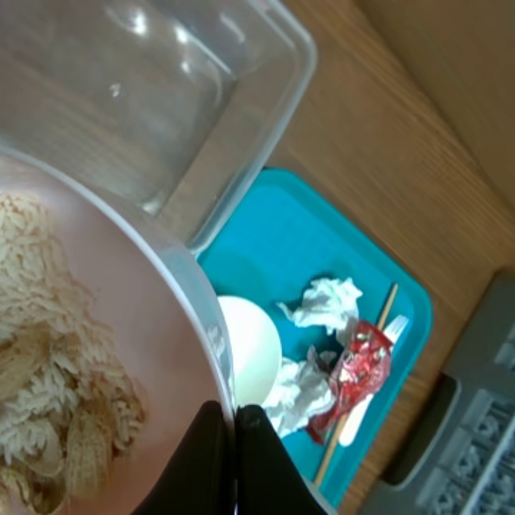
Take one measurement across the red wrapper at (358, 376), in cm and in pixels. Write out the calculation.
Real size ≈ 12.2 cm
Endpoints: (321, 444), (381, 334)
Size in pixels = √((381 - 321)² + (444 - 334)²) = 125 px
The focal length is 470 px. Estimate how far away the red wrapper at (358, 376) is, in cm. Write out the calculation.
Depth = focal length · real size / size in pixels = 470 · 12.2 / 125 = 45.9 cm
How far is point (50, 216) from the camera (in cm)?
12.3
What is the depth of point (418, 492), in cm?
51.7
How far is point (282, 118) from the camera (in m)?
0.327
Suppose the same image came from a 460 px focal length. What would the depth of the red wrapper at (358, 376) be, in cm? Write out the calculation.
Depth = focal length · real size / size in pixels = 460 · 12.2 / 125 = 44.9 cm
